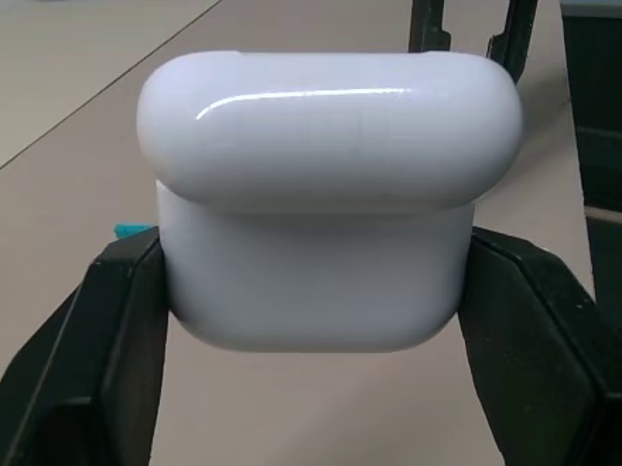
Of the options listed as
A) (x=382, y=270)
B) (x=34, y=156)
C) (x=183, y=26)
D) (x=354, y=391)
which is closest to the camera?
(x=382, y=270)

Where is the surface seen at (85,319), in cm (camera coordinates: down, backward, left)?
(1.1, -6.6, 2.8)

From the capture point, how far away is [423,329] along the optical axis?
0.301 ft

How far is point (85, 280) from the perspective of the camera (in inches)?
2.88

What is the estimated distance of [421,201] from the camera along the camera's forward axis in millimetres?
74

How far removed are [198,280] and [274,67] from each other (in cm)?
3.5

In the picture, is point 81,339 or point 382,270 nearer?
point 81,339

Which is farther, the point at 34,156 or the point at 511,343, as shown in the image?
the point at 34,156

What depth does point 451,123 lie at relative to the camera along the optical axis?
0.228ft

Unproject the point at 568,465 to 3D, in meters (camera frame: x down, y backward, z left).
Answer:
(0.027, -0.068, -0.030)

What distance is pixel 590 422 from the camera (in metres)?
0.064

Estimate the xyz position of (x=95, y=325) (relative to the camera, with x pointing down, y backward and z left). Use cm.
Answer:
(1.1, -6.5, 2.6)

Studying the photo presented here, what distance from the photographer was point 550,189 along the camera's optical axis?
0.945 ft

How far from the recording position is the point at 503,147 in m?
0.072

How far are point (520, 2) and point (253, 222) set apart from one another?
22.1cm

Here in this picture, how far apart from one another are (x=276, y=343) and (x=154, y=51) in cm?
54.1

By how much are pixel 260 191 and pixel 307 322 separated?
0.028 m

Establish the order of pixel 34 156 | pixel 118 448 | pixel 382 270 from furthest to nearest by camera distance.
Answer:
pixel 34 156, pixel 382 270, pixel 118 448

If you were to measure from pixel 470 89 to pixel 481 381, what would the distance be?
45 millimetres

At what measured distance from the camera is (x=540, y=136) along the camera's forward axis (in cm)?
33.0

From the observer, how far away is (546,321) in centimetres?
7.1

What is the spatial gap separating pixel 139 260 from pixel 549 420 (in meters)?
0.057

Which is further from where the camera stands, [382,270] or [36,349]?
[382,270]
